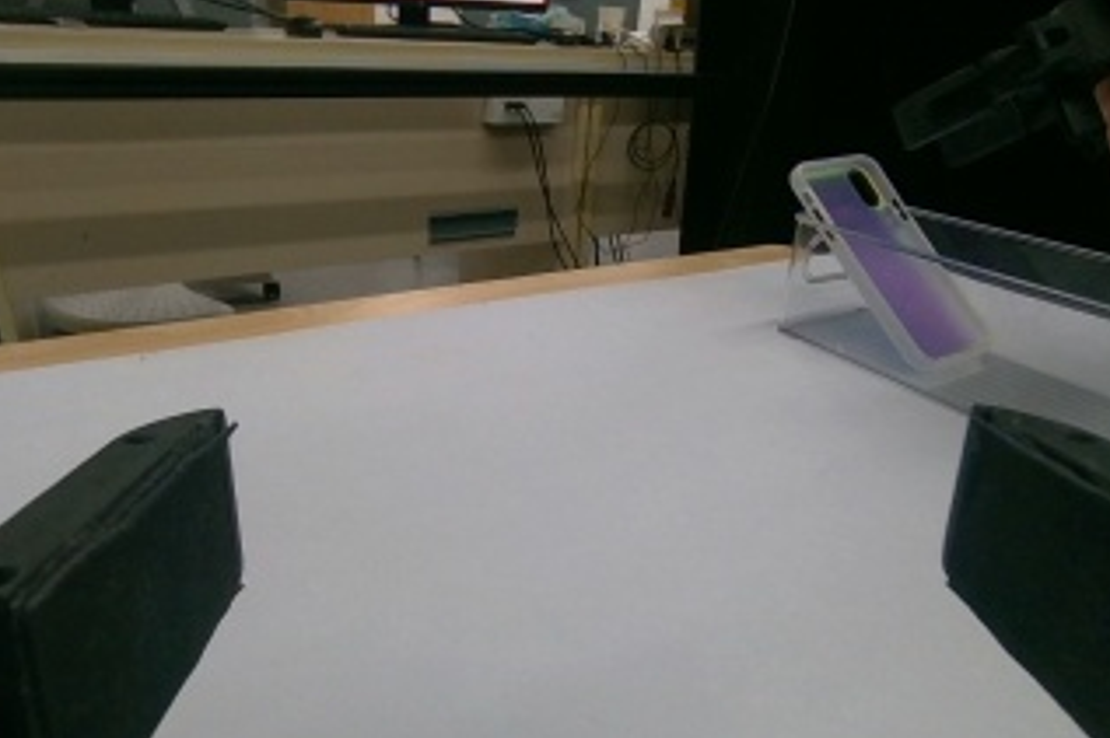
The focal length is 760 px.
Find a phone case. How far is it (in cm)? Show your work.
Position in the image: (845, 190)
Edges: (822, 157), (960, 368)
Size in the image = sqrt((960 - 822)^2 + (368 - 157)^2) = 252 px
Real size: about 15.3 cm
Distance from the camera = focal length * real size / size in the image = 760 * 15.3 / 252 = 46.1 cm
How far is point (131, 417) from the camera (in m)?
0.337
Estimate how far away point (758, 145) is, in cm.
134.9
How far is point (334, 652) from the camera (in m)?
0.219
